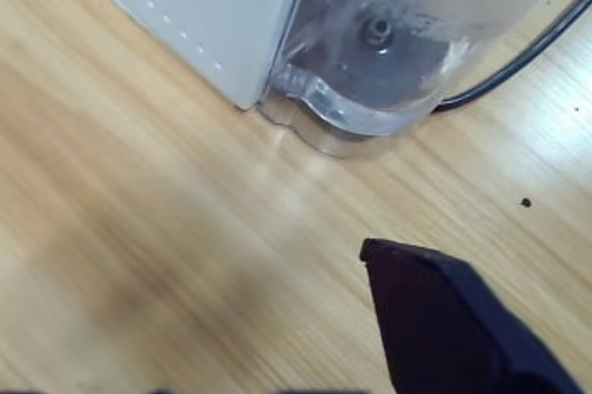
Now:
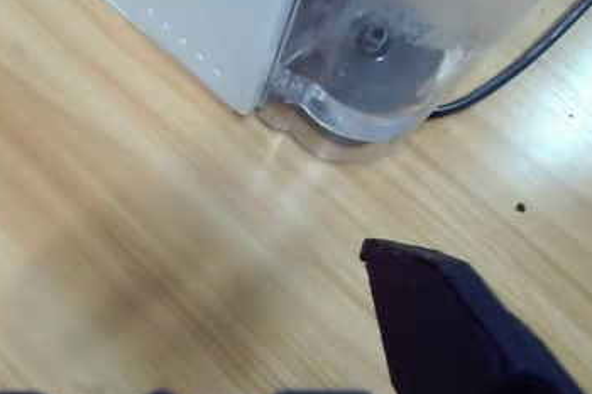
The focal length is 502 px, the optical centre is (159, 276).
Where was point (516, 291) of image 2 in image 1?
[521, 288]
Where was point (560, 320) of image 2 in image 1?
[566, 316]
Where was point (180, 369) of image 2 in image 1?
[181, 367]
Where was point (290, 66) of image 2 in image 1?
[292, 60]
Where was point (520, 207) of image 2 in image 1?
[525, 202]
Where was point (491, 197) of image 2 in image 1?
[496, 191]
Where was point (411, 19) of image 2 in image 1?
[416, 11]
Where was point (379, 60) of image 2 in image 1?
[383, 52]
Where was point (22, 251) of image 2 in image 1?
[22, 248]
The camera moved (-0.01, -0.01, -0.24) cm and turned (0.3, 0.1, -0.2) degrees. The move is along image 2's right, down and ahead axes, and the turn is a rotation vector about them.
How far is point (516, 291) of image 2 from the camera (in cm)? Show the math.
In image 1: (521, 288)
Lens distortion: small
With the camera's turn undone = (521, 288) rotated by (-0.3, -0.1, 0.2) degrees = (520, 292)
Parallax in x = 520 - 516 = 4 px, too small to triangulate
Estimated depth ≈ 24.6 cm
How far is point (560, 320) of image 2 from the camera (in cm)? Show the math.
In image 1: (566, 316)
Lens distortion: small
With the camera's turn undone = (566, 316) rotated by (-0.3, -0.1, 0.2) degrees = (565, 320)
Parallax in x = 565 - 560 = 5 px, too small to triangulate
Estimated depth ≈ 24.3 cm
